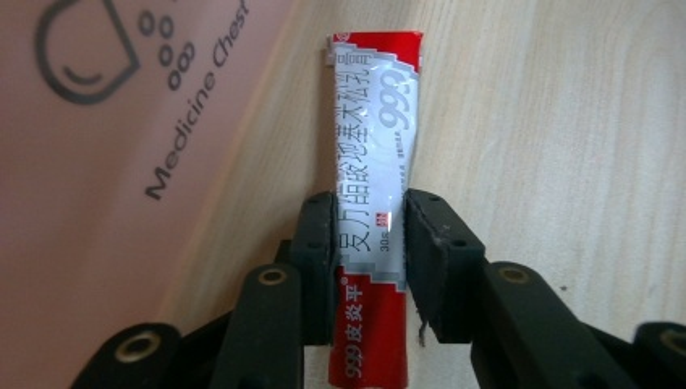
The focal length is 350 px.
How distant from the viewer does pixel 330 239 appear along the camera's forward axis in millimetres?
77

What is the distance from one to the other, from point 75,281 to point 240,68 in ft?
0.22

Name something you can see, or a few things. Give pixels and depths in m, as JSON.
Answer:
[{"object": "pink medicine chest", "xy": [99, 162], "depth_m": 0.061}]

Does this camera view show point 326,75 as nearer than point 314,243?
No

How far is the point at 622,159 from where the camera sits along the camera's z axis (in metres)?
0.12

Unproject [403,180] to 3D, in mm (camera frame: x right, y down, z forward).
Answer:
(16, -4, 94)

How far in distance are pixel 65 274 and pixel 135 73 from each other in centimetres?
3.8

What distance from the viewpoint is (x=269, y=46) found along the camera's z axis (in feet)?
0.40

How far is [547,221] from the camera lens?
114mm

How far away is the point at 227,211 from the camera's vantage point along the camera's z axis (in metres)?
0.12

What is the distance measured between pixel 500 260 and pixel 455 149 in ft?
0.13

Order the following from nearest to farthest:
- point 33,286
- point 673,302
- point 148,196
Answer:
point 33,286, point 148,196, point 673,302

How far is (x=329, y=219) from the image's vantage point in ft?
0.27

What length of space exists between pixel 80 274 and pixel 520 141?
0.13 metres

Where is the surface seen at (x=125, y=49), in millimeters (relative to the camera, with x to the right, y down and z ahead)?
(-36, -24, 58)

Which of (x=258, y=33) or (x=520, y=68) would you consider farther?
(x=520, y=68)

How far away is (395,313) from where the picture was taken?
0.279 feet

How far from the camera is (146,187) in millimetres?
76
